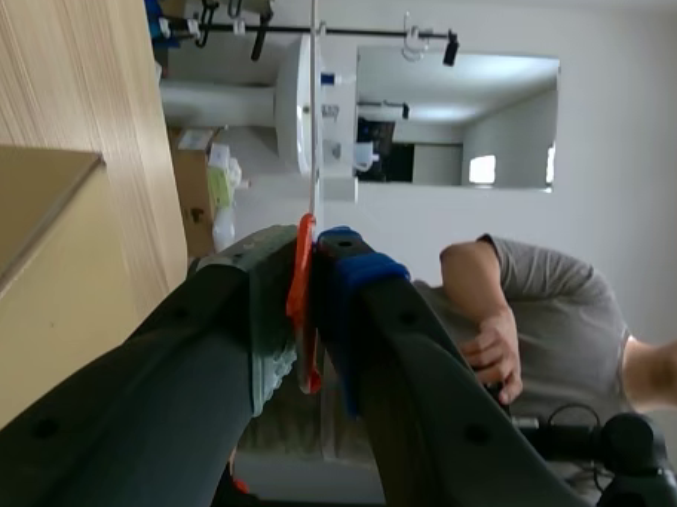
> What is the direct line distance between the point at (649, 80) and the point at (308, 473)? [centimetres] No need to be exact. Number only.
217
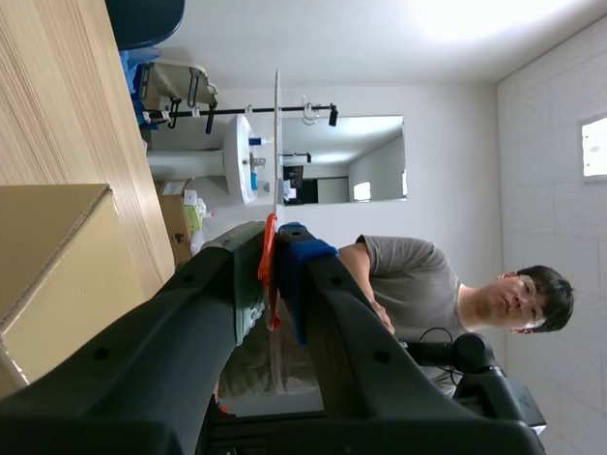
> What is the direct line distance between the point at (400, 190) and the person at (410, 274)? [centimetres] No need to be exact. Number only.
162
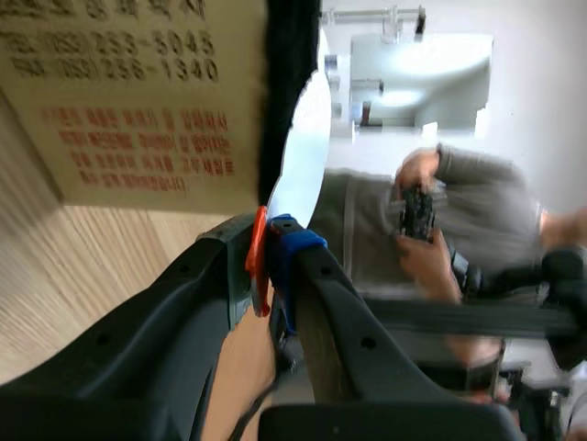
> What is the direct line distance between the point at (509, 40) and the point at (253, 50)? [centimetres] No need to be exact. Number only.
261
